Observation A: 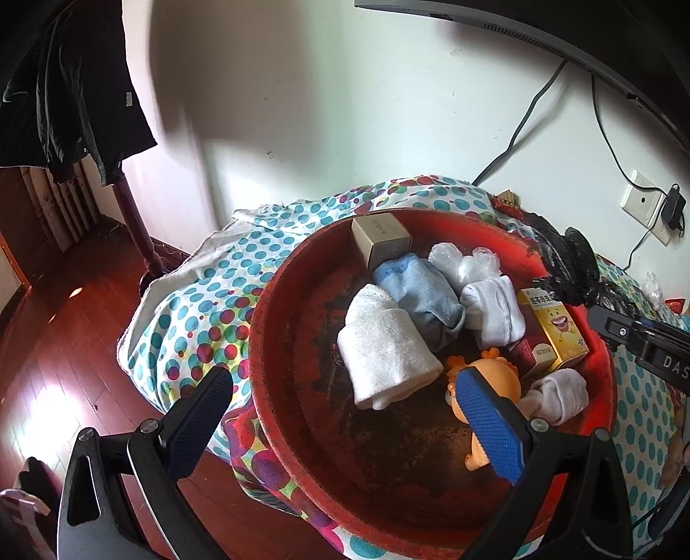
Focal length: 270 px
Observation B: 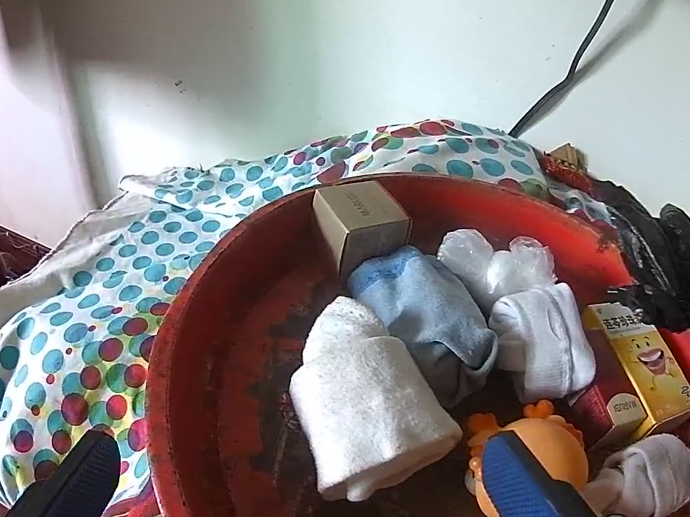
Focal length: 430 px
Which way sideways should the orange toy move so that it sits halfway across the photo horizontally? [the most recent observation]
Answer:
left
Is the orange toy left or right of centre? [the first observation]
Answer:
right
